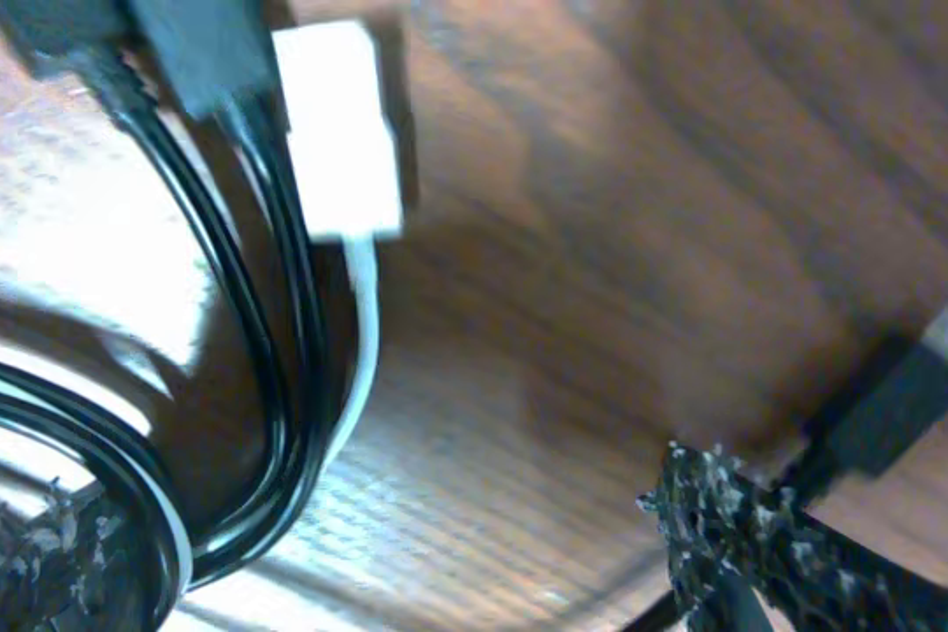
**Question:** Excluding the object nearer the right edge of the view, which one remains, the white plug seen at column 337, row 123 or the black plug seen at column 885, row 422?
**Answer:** the white plug

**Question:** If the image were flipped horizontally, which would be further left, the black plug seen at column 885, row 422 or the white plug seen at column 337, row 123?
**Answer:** the black plug

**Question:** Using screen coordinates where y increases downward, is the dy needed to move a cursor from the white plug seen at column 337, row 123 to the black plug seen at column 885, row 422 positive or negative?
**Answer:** positive

